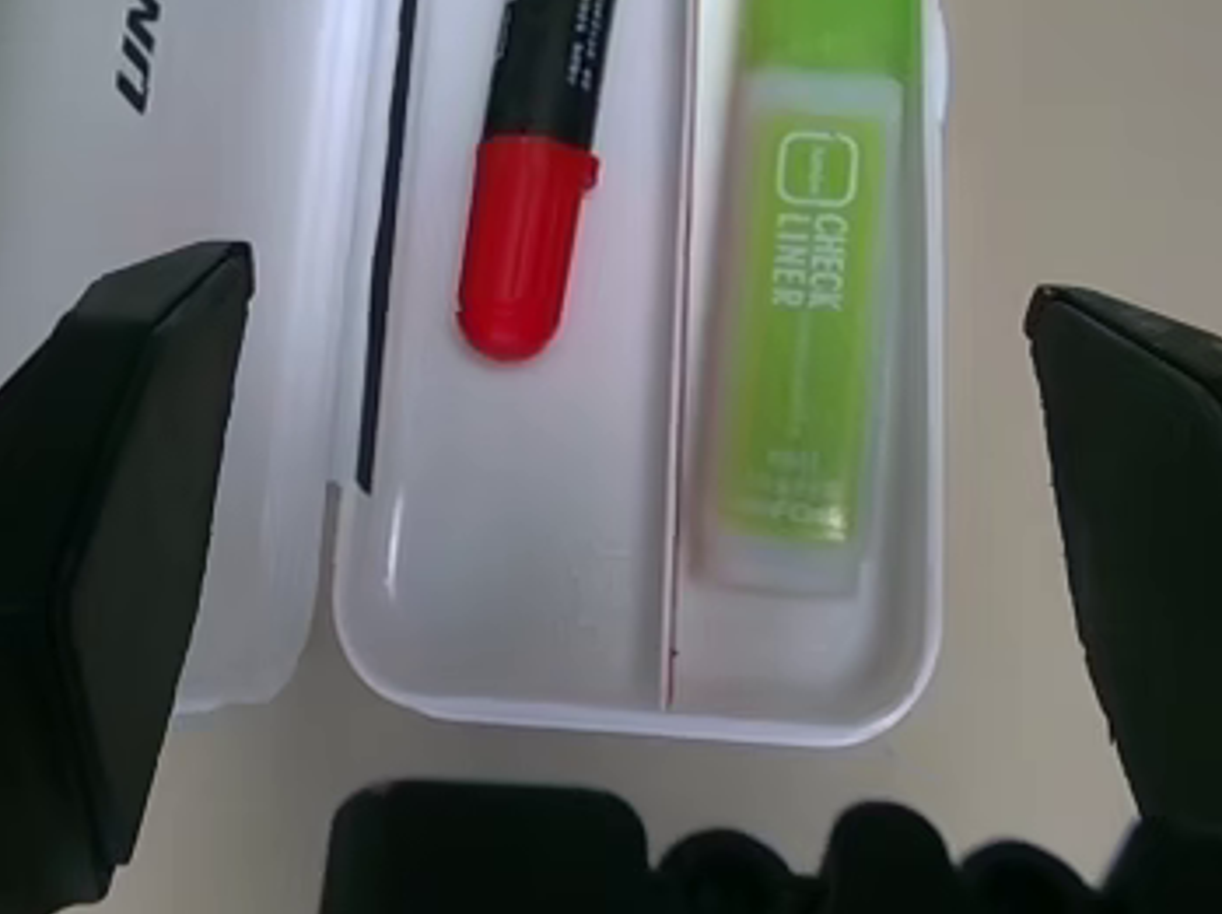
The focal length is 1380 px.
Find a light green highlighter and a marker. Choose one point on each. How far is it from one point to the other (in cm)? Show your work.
Light green highlighter: pixel (824, 71), depth ≈ 21.2 cm
Marker: pixel (530, 169), depth ≈ 21.1 cm
Difference in the image plane ≈ 4.8 cm
Depth difference = 21.2 - 21.1 = 0.1 cm
Total distance = √(difference in the image plane² + depth difference²) = √(4.8² + 0.1²) = 4.8 cm
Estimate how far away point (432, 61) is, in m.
0.227
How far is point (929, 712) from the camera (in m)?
0.192
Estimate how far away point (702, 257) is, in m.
0.213
